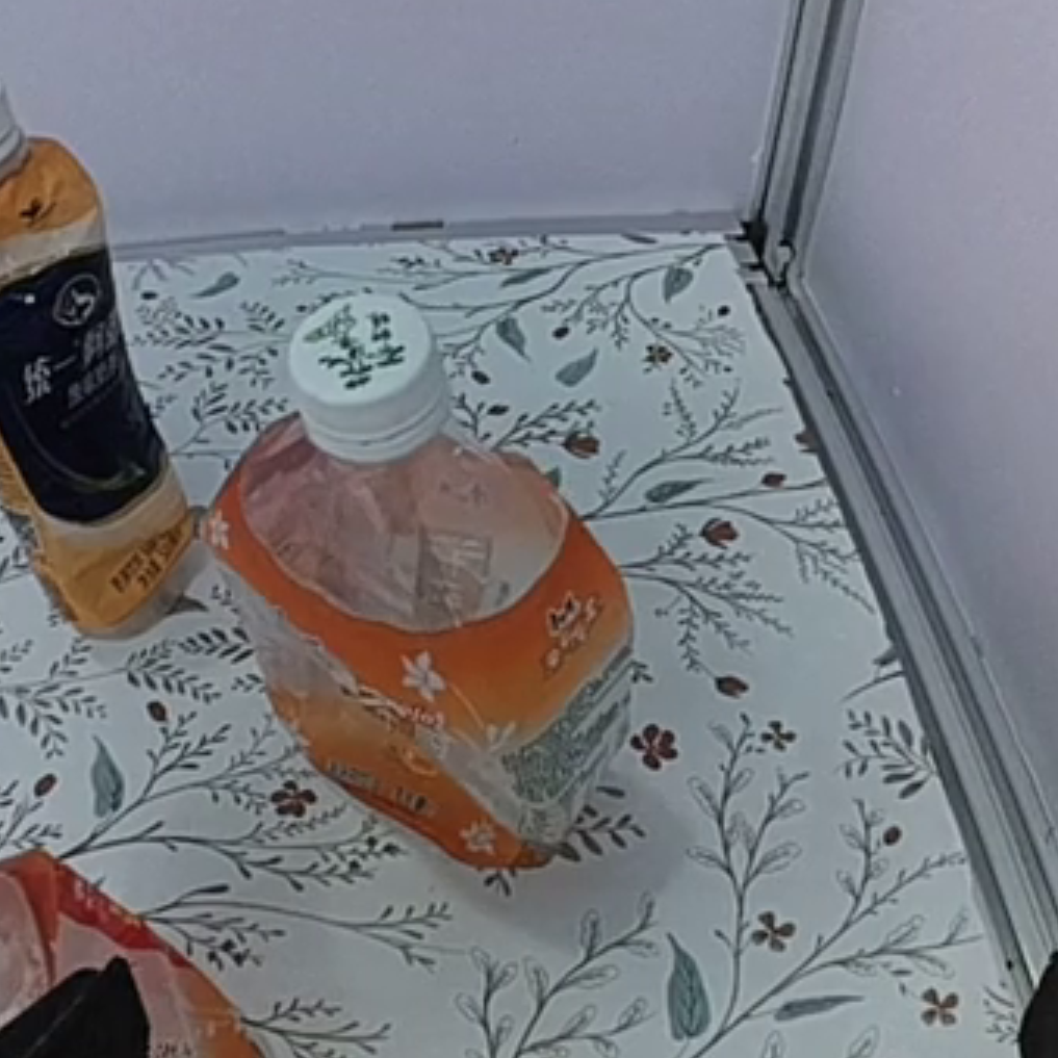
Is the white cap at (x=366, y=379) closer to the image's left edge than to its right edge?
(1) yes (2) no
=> 1
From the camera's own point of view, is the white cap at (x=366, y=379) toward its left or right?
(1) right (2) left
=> 2
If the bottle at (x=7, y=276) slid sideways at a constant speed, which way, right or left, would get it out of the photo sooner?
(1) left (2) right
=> 1
